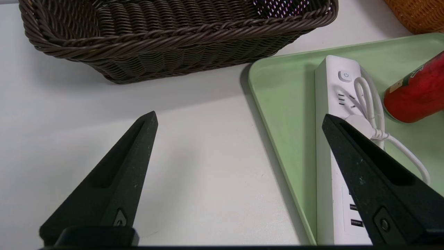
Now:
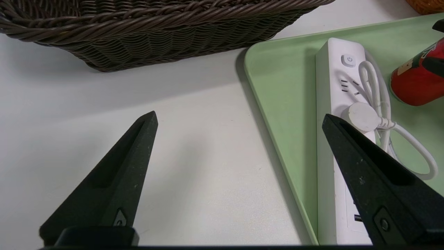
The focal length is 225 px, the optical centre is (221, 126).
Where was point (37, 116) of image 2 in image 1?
[58, 124]
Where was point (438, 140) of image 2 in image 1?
[431, 151]
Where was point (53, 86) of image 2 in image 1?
[73, 96]
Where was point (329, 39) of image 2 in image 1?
[327, 56]
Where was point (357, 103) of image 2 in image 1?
[353, 116]
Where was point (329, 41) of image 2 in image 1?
[326, 58]
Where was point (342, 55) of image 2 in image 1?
[339, 71]
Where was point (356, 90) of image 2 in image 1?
[352, 103]
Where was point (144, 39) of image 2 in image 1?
[159, 56]
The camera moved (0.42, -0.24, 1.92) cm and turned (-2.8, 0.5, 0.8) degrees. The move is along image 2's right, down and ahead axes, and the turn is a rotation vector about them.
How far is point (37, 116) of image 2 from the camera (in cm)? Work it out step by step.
Same point in image 1: (58, 124)
Lens distortion: small
Without the rotation = (58, 124) rotated by (2.8, -0.5, -0.8) degrees = (55, 115)
Parallax in x = 55 - 37 = 18 px
Pixels from centre = 55 - 221 = -166 px
Depth = (focal length · move right - pixels from centre · move ahead) / parallax = (225 · 0.42 - (-166) · 1.92) / 18 = (94.5 - (-318.72)) / 18 = 413.22 / 18 = 23.0 cm
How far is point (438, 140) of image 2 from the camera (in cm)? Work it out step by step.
Same point in image 1: (431, 151)
Lens distortion: small
Without the rotation = (431, 151) rotated by (2.8, -0.5, -0.8) degrees = (427, 137)
Parallax in x = 427 - 438 = -11 px
Pixels from centre = 427 - 221 = 206 px
Depth = (focal length · move right - pixels from centre · move ahead) / parallax = (225 · 0.42 - 206 · 1.92) / (-11) = (94.5 - 395.52) / (-11) = -301.02 / (-11) = 27.4 cm
